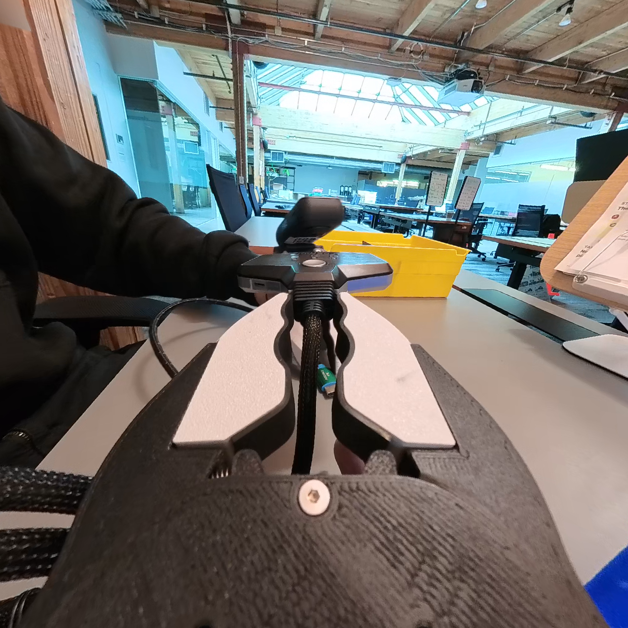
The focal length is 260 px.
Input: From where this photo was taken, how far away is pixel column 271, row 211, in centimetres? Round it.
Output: 300 centimetres
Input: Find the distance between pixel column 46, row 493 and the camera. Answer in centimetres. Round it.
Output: 7 centimetres
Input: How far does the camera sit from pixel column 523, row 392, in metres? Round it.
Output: 0.28 metres
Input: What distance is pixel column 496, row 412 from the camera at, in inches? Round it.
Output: 10 inches
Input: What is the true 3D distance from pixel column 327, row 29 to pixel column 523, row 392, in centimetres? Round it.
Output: 592 centimetres
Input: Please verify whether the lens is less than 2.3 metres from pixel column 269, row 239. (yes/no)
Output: yes
